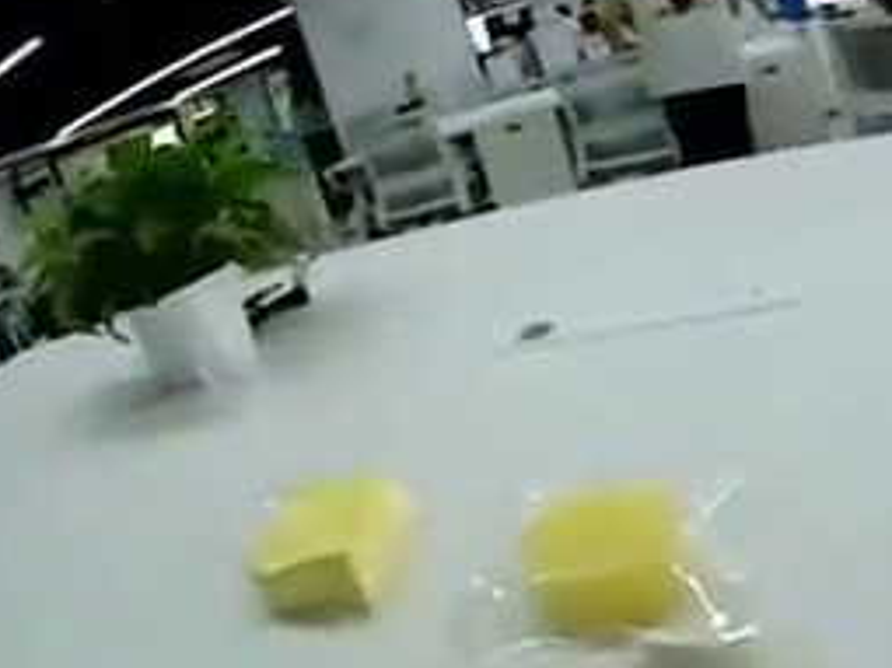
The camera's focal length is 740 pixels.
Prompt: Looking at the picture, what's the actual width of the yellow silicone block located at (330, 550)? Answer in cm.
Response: 9.0 centimeters

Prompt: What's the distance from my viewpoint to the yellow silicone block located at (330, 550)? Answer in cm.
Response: 40.5 centimeters

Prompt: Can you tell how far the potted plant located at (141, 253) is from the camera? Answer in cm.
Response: 79.3 centimeters

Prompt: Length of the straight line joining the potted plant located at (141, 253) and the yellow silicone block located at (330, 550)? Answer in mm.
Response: 551 millimeters

